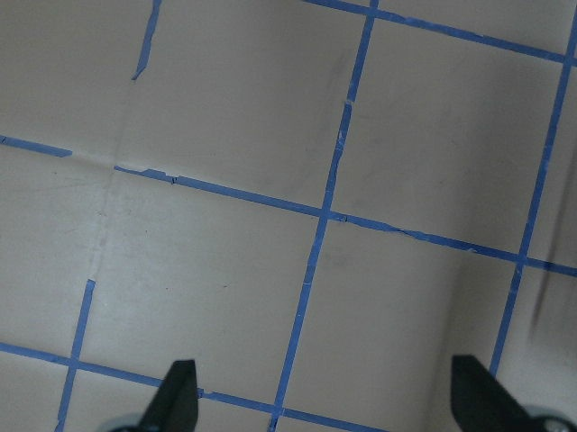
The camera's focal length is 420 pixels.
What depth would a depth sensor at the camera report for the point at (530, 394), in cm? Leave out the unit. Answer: 49.2
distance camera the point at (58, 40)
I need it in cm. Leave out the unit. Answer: 47.8
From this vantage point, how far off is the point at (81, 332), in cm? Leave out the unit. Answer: 48.7
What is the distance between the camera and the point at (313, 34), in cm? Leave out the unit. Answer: 48.0
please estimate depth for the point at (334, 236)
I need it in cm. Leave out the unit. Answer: 48.6
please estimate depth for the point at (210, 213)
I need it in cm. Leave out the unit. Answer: 48.5
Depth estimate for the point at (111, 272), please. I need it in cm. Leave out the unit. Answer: 48.6
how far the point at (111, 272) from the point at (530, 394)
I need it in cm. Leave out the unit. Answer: 51.6
